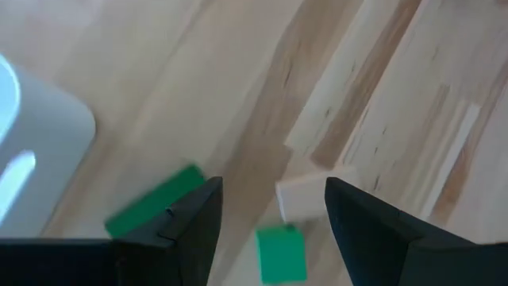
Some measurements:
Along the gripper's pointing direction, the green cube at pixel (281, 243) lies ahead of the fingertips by 5.6 centimeters.
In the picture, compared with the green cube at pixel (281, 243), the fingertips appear higher.
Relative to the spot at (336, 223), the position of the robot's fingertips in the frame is higher.
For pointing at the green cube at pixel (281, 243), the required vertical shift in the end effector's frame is down.
